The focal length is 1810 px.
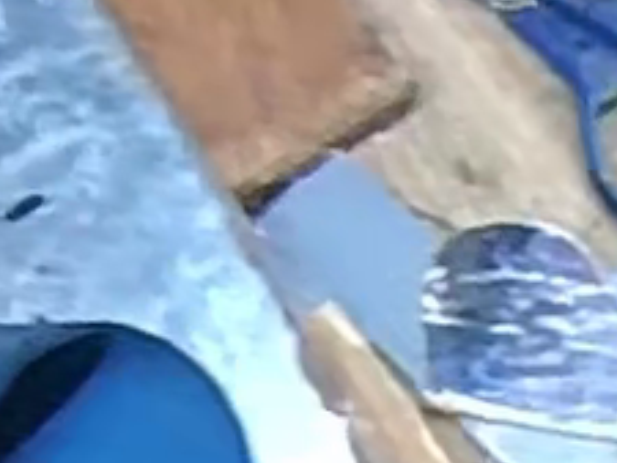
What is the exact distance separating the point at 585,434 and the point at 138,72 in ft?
0.49

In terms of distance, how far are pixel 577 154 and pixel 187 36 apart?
11.1cm

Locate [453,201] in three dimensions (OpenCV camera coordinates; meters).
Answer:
(0.039, -0.008, 0.488)

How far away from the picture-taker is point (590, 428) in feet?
1.49

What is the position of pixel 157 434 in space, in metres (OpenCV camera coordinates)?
(-0.035, 0.048, 0.425)

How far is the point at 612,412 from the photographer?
1.492ft

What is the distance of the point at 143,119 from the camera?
477mm

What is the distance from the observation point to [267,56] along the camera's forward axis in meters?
0.49

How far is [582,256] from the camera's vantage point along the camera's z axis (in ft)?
1.56

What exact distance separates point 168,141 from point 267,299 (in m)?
0.06

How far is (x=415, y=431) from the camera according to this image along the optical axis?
438 millimetres

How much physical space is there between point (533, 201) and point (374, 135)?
0.154 feet

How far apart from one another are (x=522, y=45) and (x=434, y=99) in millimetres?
30

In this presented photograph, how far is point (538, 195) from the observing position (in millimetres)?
487

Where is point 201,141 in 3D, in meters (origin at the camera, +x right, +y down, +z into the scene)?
(-0.028, -0.024, 0.479)

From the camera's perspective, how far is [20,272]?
1.518 feet

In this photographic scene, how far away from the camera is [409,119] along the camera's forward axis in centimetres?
49.8
